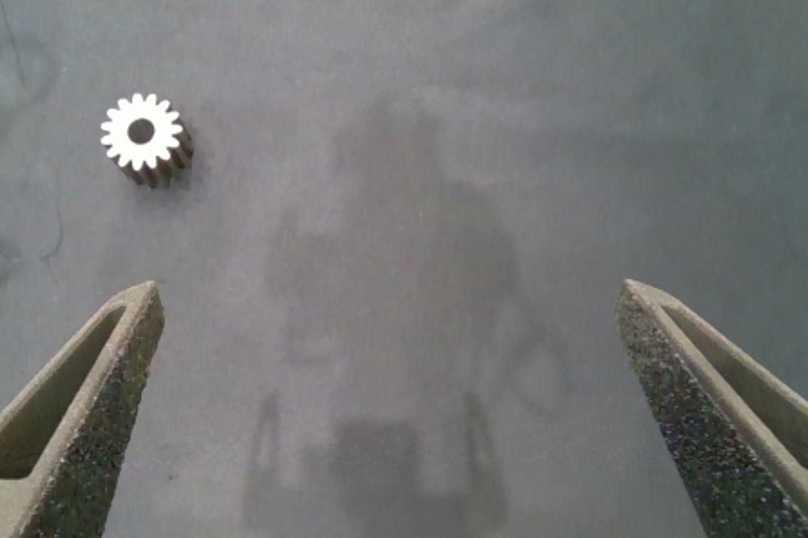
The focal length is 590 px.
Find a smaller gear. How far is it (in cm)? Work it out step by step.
Pixel: (147, 138)
Edges: (120, 167), (175, 112)
Span in the image = √((175 − 120)² + (167 − 112)²) = 78 px
Actual span ≈ 4.0 cm
Distance = focal length × actual span / span in the image = 590 × 4.0 / 78 = 30.3 cm
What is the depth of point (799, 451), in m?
0.084
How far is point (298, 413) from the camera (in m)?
0.308
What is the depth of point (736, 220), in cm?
31.9
